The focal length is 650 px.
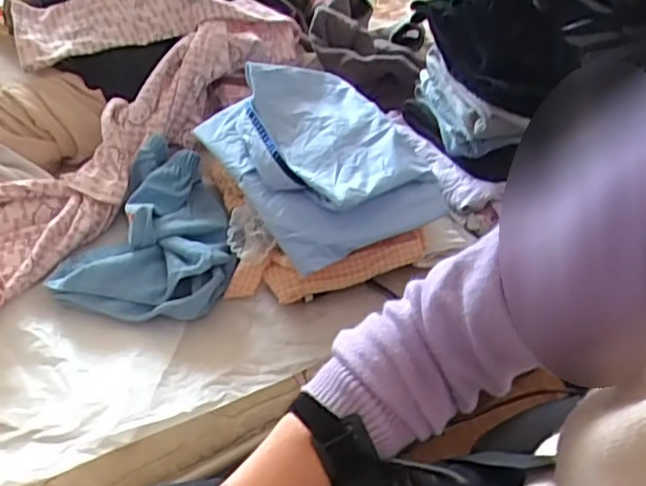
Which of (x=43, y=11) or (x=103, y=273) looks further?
(x=43, y=11)

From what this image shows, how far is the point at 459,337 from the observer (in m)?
0.41

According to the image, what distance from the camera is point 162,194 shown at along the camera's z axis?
826 mm

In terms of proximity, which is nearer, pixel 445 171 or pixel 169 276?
pixel 169 276

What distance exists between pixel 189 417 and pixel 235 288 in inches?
7.33

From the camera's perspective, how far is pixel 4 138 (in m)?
0.87

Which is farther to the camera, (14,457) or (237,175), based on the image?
(237,175)

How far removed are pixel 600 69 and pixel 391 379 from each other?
0.58 m

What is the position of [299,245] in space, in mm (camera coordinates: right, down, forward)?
(-26, 2, 707)

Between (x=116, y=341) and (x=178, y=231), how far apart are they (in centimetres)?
15.4

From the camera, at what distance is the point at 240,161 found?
76.7 cm

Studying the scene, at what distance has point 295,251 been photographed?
71.1cm

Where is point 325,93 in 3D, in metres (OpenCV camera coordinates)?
(0.003, -0.194, 0.841)

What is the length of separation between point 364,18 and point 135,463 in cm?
90.7

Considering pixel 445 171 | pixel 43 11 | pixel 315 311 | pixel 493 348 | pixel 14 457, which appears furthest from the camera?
pixel 43 11

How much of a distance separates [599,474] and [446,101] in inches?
24.18

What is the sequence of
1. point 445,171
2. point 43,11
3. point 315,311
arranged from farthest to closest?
1. point 43,11
2. point 445,171
3. point 315,311

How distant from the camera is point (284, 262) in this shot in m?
0.77

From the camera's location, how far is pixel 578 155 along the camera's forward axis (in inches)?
33.00

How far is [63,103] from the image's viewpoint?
910mm

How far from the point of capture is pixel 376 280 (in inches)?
30.39

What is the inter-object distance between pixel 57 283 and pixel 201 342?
0.18m

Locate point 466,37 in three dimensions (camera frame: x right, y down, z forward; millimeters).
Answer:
(184, -264, 828)
